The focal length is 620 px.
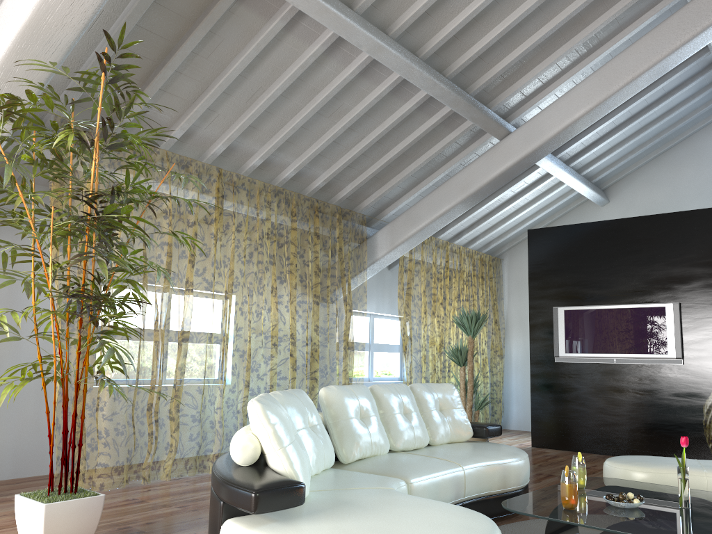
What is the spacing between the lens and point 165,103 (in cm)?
468

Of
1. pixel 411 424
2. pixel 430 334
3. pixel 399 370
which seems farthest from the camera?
pixel 430 334

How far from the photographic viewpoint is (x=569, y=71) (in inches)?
238

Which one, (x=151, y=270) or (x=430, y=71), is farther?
(x=151, y=270)

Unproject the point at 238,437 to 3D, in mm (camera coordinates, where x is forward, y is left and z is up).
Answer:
(2462, 468, -679)

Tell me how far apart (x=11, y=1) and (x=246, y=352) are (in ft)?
23.4

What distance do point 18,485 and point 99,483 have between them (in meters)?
4.17

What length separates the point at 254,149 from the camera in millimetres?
5491

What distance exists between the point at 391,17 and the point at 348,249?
7428 millimetres

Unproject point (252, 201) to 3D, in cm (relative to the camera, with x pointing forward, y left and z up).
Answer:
(1037, 175, 111)

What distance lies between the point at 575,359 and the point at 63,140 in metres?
5.84

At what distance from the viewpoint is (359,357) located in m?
11.9

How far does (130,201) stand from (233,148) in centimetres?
237

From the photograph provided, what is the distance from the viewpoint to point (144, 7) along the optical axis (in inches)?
151

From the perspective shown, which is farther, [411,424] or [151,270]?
[151,270]

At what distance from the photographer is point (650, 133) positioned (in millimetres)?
7818

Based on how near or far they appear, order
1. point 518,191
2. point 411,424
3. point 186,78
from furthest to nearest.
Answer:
point 518,191, point 186,78, point 411,424

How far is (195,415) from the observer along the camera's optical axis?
9.25m

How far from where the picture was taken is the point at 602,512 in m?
2.73

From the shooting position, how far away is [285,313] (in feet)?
34.6

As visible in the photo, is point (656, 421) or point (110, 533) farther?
point (656, 421)

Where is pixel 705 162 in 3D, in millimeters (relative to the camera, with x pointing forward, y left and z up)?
(7995, -4530, 1357)

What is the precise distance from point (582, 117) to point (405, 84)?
1729 mm
